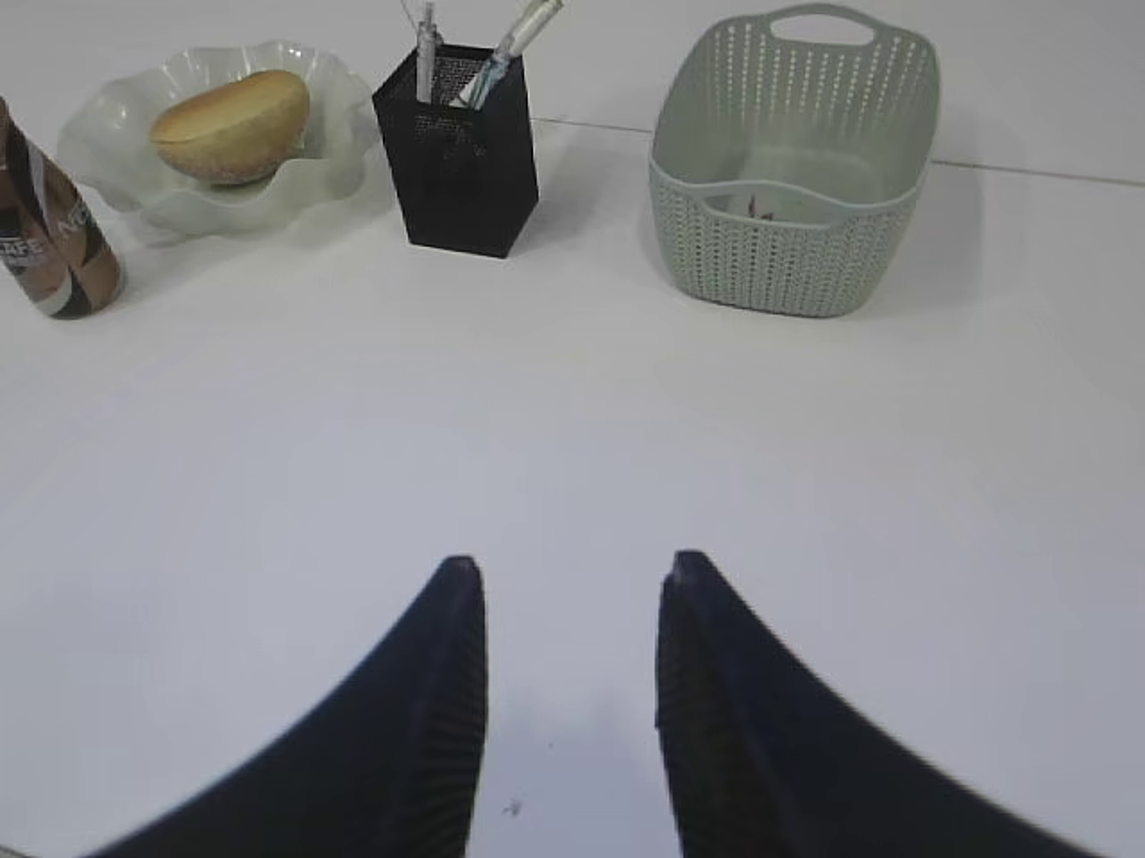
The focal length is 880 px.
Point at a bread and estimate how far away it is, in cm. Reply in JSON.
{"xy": [228, 134], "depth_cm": 60.9}
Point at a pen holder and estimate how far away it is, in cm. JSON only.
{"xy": [462, 168], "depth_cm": 53.3}
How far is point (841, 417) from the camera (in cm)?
47.0
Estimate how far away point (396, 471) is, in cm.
46.4
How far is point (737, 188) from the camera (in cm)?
45.7
